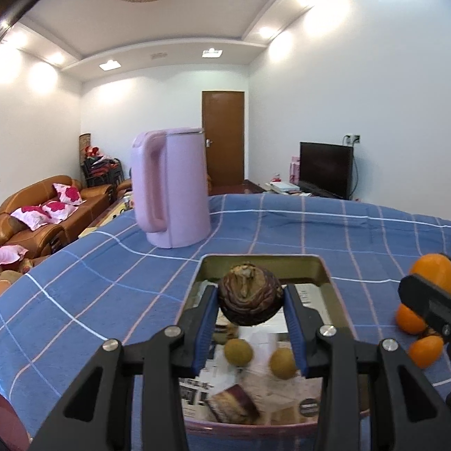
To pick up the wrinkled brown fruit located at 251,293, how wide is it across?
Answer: About 35 mm
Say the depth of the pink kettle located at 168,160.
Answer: About 307 mm
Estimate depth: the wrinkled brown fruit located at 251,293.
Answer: About 107 mm
